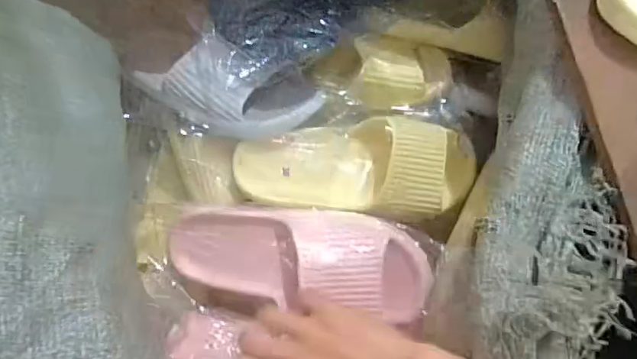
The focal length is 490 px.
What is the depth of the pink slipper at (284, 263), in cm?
46.8
